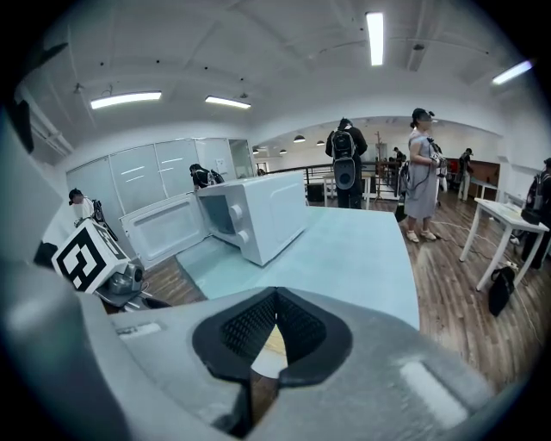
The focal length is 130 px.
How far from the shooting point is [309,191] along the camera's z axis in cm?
353.8

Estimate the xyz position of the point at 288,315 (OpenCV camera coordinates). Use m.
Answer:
(0.007, 0.067, 0.081)

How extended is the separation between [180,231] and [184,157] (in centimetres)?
320.5

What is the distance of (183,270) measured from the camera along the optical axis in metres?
0.423

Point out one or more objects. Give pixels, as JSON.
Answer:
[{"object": "white ceiling", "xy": [283, 52]}]

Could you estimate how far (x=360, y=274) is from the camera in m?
0.295

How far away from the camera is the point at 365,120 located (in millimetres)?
2421

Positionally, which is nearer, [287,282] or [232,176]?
[287,282]

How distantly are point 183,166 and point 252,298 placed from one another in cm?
368.9

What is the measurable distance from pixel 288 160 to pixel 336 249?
16.689 ft

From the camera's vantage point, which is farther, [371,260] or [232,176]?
[232,176]

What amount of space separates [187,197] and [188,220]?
0.359 feet

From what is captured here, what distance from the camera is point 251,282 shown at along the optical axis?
1.104 ft

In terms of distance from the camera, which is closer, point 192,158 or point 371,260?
point 371,260

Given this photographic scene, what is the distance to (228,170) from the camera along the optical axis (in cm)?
364.2

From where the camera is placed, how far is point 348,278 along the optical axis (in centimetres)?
29.4

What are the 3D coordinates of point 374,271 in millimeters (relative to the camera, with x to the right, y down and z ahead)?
(253, 133, 289)

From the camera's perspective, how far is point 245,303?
7.2 centimetres
